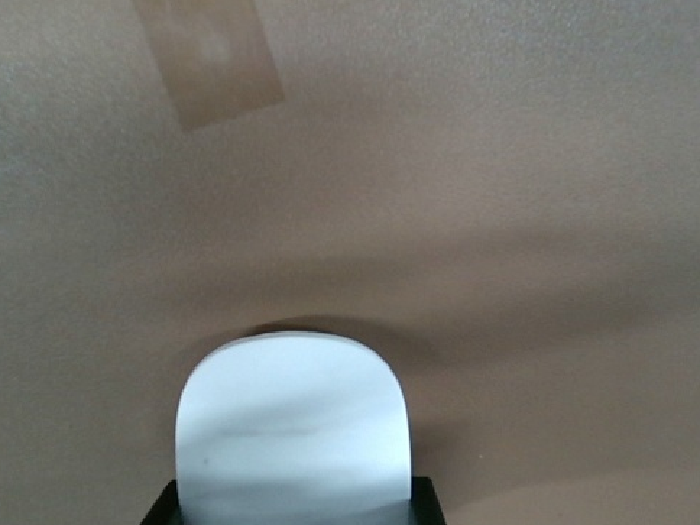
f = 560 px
Q1. Work out how far the mouse at <295, 483> is from the camera's viewpoint.
A1. Approx. 5.4 inches.

Q2. Find the distance between the spot at <276, 139> and the camera.
A2. Approx. 4.9 inches.

Q3. Report the depth value at the spot at <654, 200>.
A3. Approx. 5.3 inches.

Q4. Along the viewing direction, how far away is the spot at <256, 112>?
A4. Approx. 4.8 inches.

Q5. From the camera, how far is the spot at <499, 506>?
A5. Approx. 6.4 inches.

Q6. What distance is the spot at <495, 236> from the camera at?
A6. Approx. 5.3 inches.

Q7. Please report the distance between the lens and the spot at <593, 305>.
A7. Approx. 5.6 inches.

Q8. how far the mouse at <295, 483> from the spot at <593, 305>
A8. Approx. 3.4 inches.

